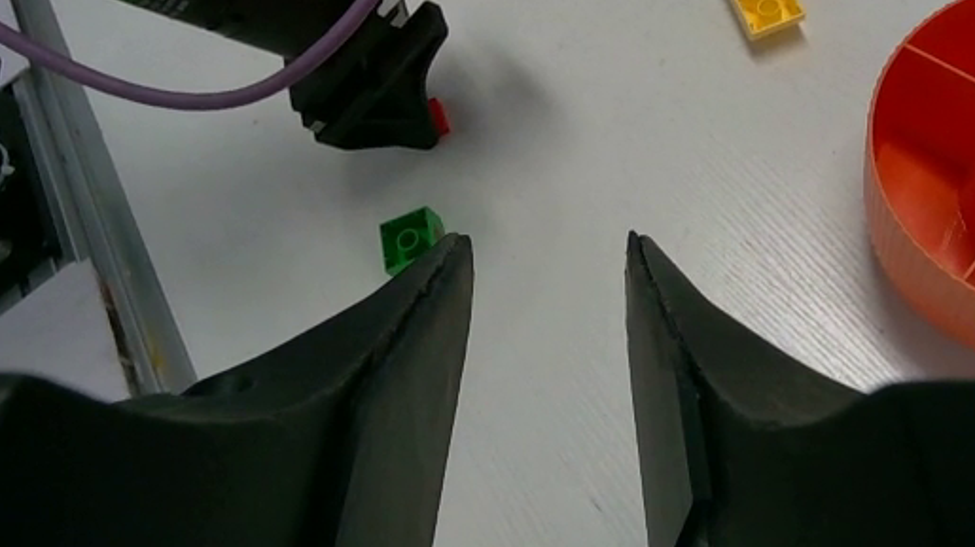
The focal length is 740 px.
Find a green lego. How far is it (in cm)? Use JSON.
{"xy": [409, 235], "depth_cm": 43.2}
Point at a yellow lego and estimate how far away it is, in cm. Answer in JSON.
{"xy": [765, 6], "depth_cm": 43.1}
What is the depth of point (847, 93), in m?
0.41
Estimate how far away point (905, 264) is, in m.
0.30
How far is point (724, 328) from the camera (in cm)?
9.7
